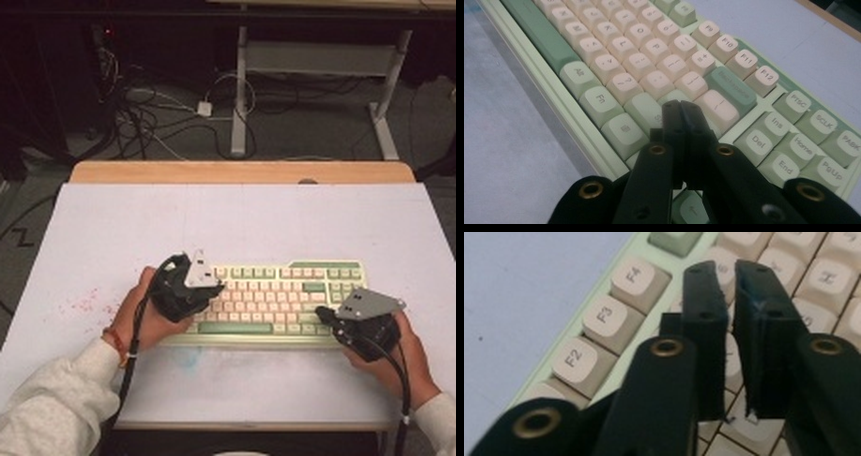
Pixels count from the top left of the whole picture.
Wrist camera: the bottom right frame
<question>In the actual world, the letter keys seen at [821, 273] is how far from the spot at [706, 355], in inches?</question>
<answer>2.7</answer>
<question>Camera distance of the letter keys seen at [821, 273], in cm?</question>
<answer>12.5</answer>
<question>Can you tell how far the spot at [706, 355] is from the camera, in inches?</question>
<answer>3.3</answer>
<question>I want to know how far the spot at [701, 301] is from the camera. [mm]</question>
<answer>90</answer>
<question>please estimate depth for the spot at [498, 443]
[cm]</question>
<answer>6.1</answer>
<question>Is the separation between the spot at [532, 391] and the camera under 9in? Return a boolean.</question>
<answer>true</answer>
